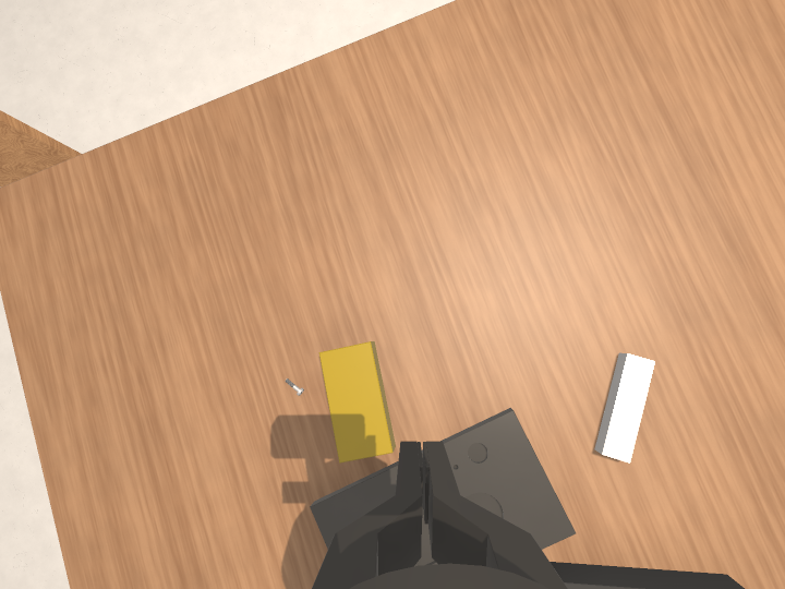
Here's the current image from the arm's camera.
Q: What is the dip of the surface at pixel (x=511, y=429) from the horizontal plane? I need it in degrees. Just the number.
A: 0
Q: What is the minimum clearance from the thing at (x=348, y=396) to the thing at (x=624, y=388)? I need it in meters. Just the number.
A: 0.17
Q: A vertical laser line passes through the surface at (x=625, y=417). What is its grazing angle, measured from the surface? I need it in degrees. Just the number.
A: 90
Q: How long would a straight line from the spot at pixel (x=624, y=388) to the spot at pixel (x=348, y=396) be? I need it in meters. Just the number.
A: 0.23
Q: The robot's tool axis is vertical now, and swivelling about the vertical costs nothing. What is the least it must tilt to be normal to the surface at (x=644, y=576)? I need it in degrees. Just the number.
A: 90
